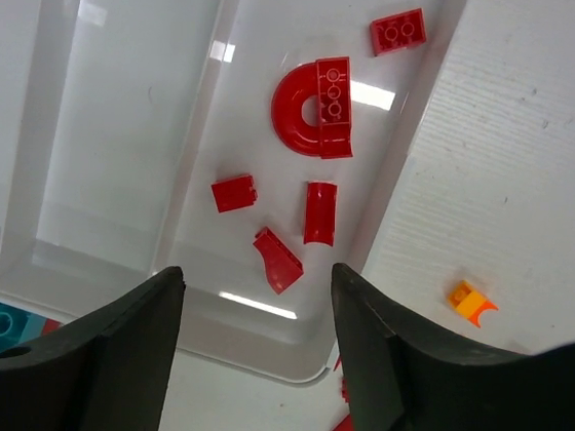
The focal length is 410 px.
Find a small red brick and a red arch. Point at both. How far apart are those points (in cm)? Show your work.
Small red brick: pixel (398, 31), depth ≈ 20.1 cm
Red arch: pixel (295, 116), depth ≈ 20.9 cm
Difference in the image plane ≈ 6.6 cm
Depth difference = 20.9 - 20.1 = 0.8 cm
Straight-line distance = sqrt(difference in the image plane^2 + depth difference^2) = sqrt(6.6^2 + 0.8^2) = 6.6 cm
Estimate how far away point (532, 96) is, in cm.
21.2
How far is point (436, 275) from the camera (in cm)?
24.0
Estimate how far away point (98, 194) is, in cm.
23.4
